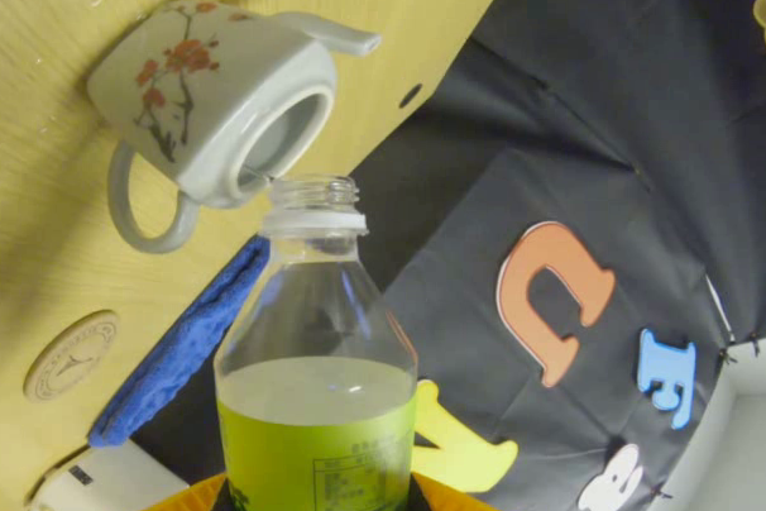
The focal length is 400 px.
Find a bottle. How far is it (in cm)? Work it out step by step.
Position in the image: (316, 353)
Edges: (220, 419), (413, 400)
Span in pixels = sqrt((413 - 220)^2 + (419 - 400)^2) = 194 px
Physical span ≈ 5.1 cm
Distance from the camera = focal length * physical span / span in pixels = 400 * 5.1 / 194 = 10.5 cm
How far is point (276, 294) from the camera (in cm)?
10.8
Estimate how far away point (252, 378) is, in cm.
9.9
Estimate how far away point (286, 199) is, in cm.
10.9
